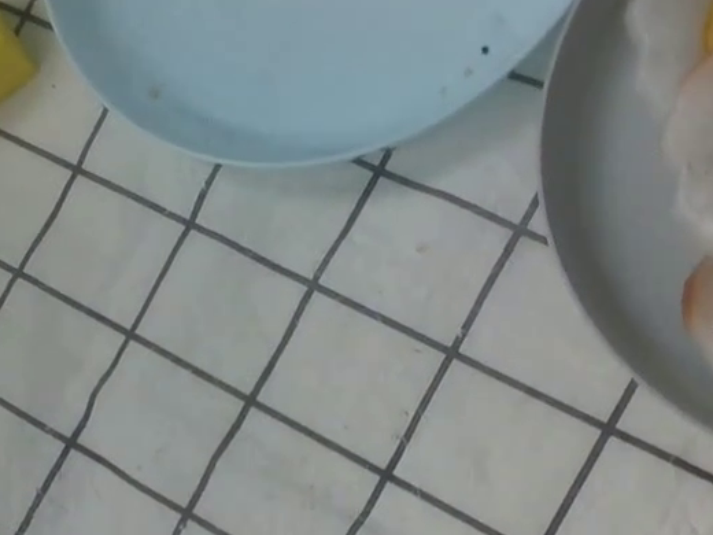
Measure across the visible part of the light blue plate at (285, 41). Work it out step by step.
Physical size ≈ 15.1 cm
Opposite edges: (63, 43), (536, 43)
Size in pixels = 536 - 63 = 473 px
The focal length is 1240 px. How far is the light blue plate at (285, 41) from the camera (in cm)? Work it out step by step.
Depth = focal length * physical size / size in pixels = 1240 * 15.1 / 473 = 39.6 cm
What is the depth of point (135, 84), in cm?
40.8
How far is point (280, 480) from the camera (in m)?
0.371
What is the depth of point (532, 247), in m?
0.354
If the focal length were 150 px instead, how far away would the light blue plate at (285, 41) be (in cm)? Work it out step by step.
Depth = focal length * physical size / size in pixels = 150 * 15.1 / 473 = 4.8 cm
